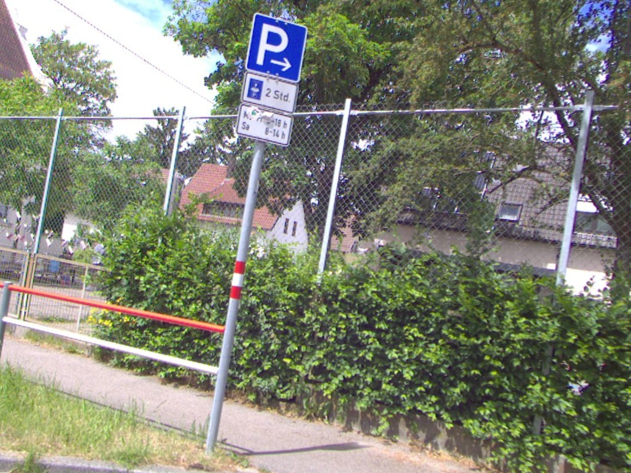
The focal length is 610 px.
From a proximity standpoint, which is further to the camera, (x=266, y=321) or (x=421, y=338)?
(x=266, y=321)

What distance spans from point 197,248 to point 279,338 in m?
1.42

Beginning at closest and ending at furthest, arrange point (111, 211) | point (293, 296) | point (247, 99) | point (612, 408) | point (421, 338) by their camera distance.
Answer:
point (247, 99) < point (612, 408) < point (421, 338) < point (293, 296) < point (111, 211)

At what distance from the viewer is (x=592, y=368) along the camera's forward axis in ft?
17.0

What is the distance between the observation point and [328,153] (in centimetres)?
1866

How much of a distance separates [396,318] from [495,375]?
1032mm

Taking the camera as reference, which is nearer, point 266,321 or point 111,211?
point 266,321

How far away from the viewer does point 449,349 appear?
5623mm

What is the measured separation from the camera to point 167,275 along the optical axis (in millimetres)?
7257

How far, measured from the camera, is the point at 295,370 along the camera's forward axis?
6367mm

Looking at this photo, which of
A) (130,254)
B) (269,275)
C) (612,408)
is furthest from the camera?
(130,254)

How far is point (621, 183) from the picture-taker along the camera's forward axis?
591 cm

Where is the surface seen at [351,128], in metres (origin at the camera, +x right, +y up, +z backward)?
(0.37, 1.11, -6.57)

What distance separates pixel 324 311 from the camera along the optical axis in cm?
605

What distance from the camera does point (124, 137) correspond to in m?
25.1

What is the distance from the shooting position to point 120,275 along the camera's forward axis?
766cm

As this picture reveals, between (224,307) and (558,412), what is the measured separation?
3.54 m

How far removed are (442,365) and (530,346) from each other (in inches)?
30.2

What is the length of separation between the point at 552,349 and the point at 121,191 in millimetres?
21822

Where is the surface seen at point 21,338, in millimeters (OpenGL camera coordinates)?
(-4201, -1402, -8308)

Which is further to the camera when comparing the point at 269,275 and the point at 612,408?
the point at 269,275

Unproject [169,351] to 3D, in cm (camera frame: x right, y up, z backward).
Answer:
(-175, -131, -705)

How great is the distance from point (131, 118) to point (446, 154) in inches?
162
